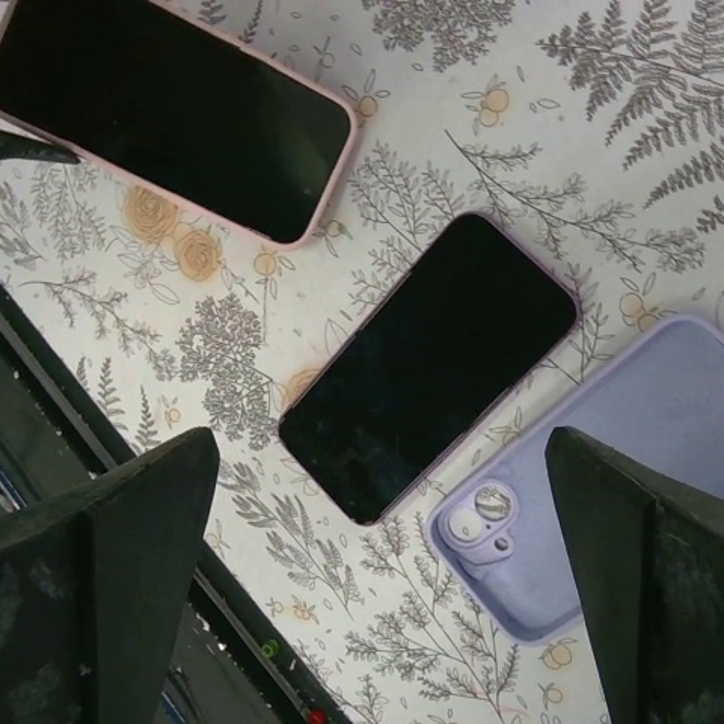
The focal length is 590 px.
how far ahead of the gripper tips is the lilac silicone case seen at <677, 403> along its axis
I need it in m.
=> 0.060m
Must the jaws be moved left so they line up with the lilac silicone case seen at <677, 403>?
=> no
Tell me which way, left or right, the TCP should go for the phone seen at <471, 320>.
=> right
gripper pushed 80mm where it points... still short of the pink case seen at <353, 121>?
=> yes
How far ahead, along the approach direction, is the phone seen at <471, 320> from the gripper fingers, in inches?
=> 4.0in
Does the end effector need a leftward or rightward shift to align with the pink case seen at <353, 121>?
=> left
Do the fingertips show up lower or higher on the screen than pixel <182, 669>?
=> higher
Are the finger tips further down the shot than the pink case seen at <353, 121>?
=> yes
